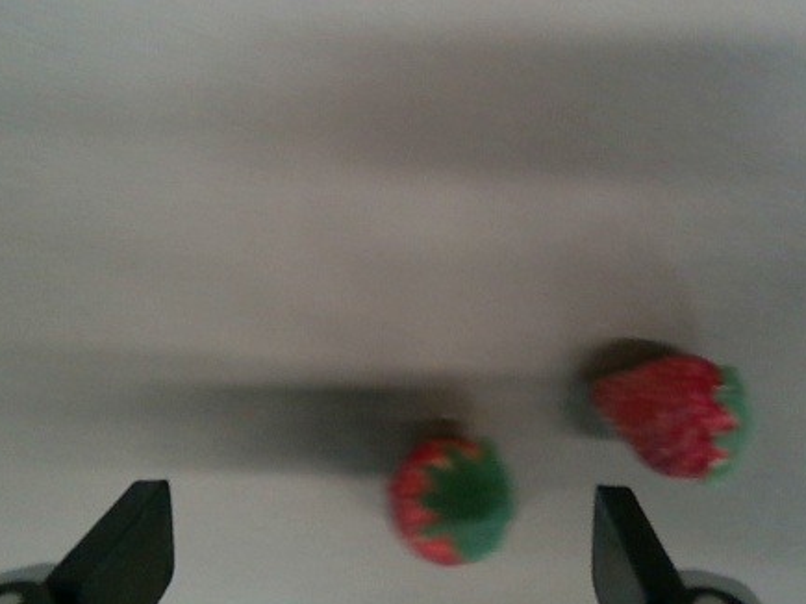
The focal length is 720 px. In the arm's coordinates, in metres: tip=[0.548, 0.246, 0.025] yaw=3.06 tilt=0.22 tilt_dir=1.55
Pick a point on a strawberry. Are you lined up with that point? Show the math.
Strawberry: at (677, 406)
Where the gripper would land: (393, 422)
Offset right in the image ≈ 0.067 m
Offset up in the image ≈ 0.019 m
Image right, in the arm's axes = (cos(yaw), sin(yaw)) = (cos(3.06), sin(3.06)) = (-0.997, 0.082)
Image up, in the arm's axes = (-sin(yaw), cos(yaw)) = (-0.082, -0.997)
Move = offset right · image right + offset up · image up = 0.067 · (-0.997, 0.082) + 0.019 · (-0.082, -0.997) = (-0.068, -0.013) m
Goal = tip + move = (0.548, 0.246) + (-0.068, -0.013) = (0.480, 0.233) m
Distance to move = √((-0.068)² + (-0.013)²) = 0.069 m
Lined up (within 0.02 m)? 0.069 ≥ 0.02, so no
